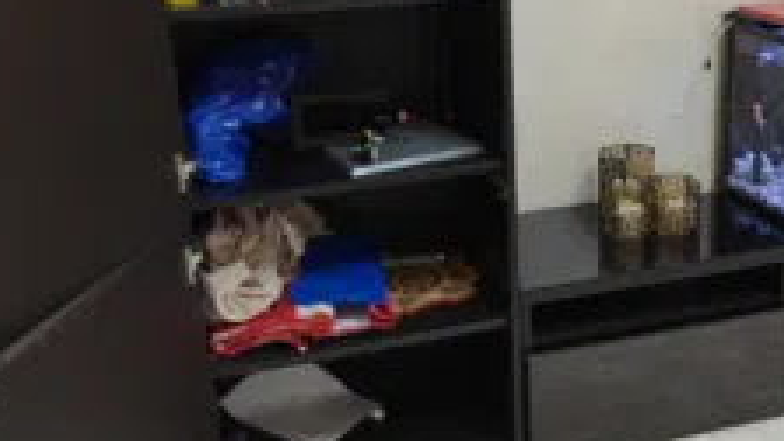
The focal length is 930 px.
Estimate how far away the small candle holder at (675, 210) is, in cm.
205.5
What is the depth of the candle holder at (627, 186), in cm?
206.4
